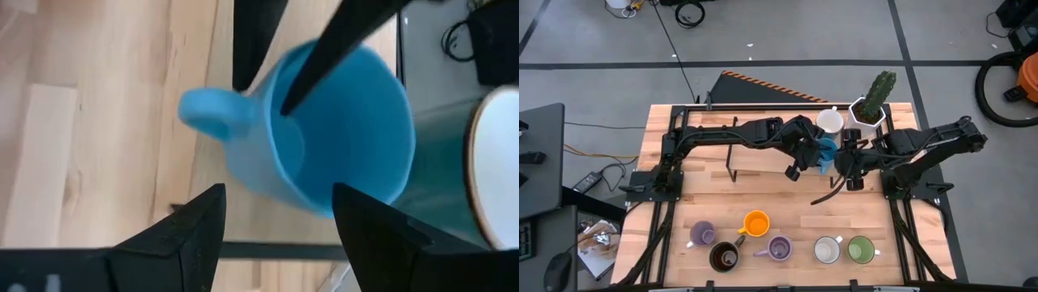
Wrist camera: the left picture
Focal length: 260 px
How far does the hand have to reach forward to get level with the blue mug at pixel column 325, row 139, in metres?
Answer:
0.066 metres
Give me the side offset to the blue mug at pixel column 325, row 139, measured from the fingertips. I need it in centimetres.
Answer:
3.4 centimetres to the right
